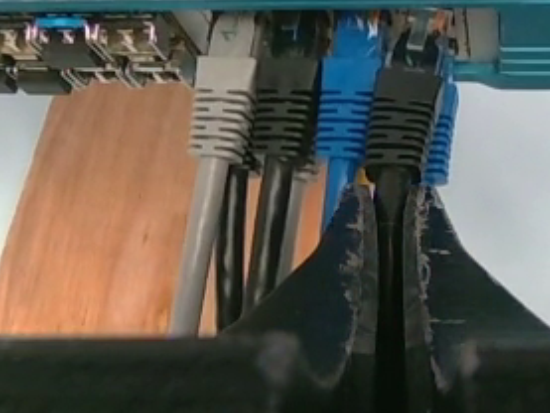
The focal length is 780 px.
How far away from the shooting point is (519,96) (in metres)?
0.455

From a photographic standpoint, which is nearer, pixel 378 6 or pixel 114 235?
pixel 378 6

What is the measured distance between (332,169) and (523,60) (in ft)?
0.166

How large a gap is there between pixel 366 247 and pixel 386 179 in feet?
0.123

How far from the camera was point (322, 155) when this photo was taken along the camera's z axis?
16.0cm

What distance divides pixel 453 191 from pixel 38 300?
0.834 feet

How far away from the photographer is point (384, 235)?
4.62 inches

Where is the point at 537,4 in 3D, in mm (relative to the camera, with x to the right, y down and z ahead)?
(52, -40, 145)

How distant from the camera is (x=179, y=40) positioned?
18.6 cm

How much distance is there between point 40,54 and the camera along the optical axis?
185 mm

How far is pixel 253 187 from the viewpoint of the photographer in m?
0.176

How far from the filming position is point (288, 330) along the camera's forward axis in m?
0.084

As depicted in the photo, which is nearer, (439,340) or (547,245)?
(439,340)

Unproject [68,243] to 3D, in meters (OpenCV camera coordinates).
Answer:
(-0.123, 0.021, 0.504)

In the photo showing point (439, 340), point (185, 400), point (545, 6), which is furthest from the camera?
point (545, 6)

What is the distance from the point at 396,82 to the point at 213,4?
43mm

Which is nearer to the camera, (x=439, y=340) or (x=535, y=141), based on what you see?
(x=439, y=340)

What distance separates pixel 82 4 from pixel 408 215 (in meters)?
0.092

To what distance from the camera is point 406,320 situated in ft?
0.285

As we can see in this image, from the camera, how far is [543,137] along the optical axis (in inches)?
17.43

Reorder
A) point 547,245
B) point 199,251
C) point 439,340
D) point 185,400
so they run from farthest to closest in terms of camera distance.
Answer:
point 547,245, point 199,251, point 439,340, point 185,400

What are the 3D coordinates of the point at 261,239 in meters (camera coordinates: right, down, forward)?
(-0.002, 0.006, 0.162)

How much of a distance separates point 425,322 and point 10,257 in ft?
1.518
